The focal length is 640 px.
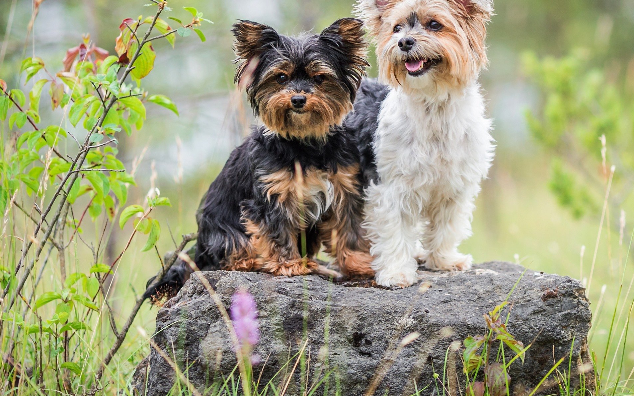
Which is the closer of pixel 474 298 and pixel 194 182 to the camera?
pixel 474 298

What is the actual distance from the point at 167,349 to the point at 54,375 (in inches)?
26.6

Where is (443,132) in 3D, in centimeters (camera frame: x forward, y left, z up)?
(377, -75, 39)

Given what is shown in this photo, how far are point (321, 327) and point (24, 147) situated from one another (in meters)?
2.46

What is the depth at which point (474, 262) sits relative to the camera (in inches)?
180

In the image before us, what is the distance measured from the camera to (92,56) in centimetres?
390

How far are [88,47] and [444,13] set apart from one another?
2036 millimetres

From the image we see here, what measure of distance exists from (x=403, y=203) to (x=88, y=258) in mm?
2333

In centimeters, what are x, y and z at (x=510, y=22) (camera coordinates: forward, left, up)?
(1453, -448, 407)

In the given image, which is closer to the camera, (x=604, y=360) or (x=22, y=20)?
(x=604, y=360)

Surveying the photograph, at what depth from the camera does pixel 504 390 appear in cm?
322

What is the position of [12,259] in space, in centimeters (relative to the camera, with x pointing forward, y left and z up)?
(346, 161, -32)

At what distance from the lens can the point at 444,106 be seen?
379 cm

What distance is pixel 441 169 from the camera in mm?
3795

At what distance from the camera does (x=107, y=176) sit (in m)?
3.51

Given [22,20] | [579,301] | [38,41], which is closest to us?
[579,301]

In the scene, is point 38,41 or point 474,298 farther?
point 38,41

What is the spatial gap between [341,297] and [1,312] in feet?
5.51

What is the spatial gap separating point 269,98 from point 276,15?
8.58 m

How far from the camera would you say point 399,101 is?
384 centimetres

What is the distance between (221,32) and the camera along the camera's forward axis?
29.2 feet

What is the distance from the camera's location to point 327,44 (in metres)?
3.69

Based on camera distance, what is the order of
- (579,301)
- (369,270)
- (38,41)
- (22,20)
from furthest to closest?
(22,20) → (38,41) → (369,270) → (579,301)
